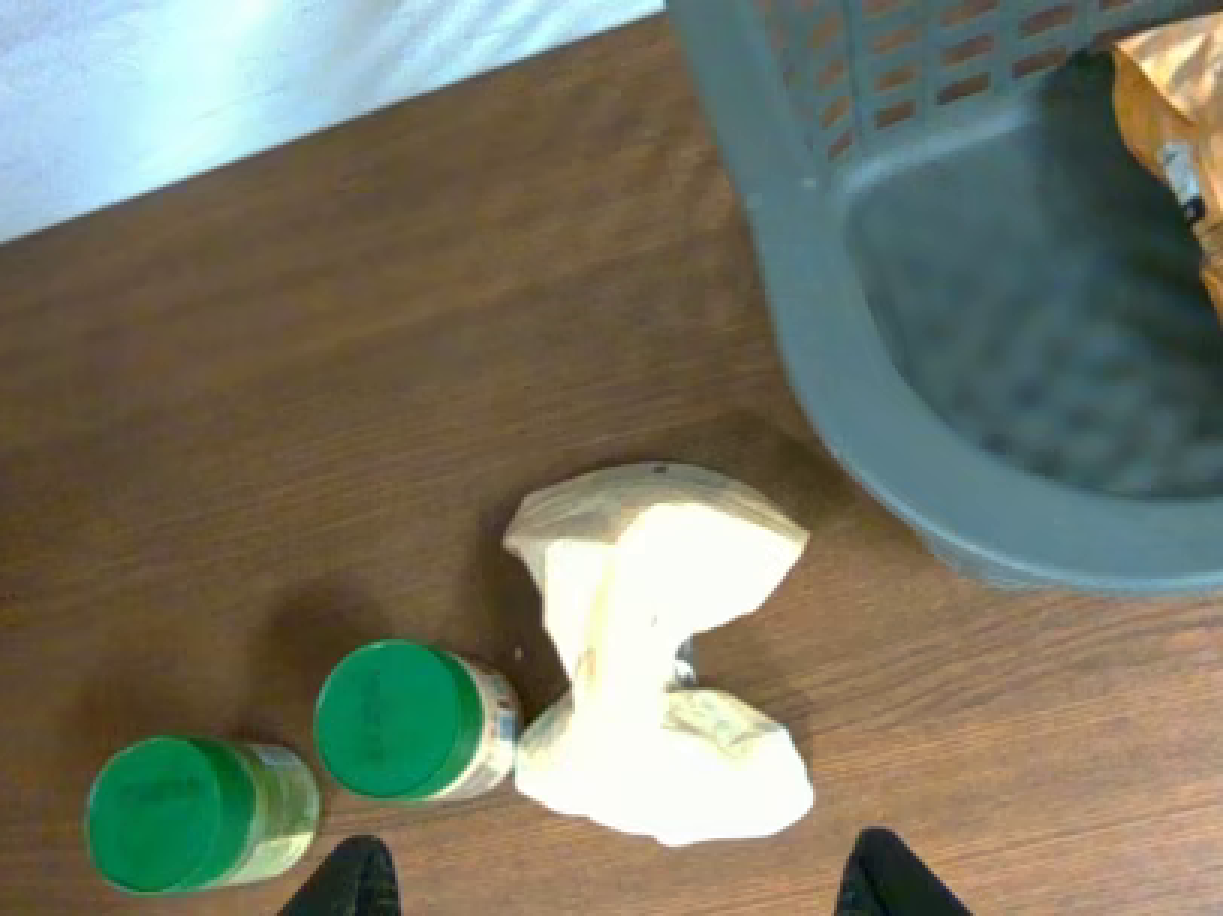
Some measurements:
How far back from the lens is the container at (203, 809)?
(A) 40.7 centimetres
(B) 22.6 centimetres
A
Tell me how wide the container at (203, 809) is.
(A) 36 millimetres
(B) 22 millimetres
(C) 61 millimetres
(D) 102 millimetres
C
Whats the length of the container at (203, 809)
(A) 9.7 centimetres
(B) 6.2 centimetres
A
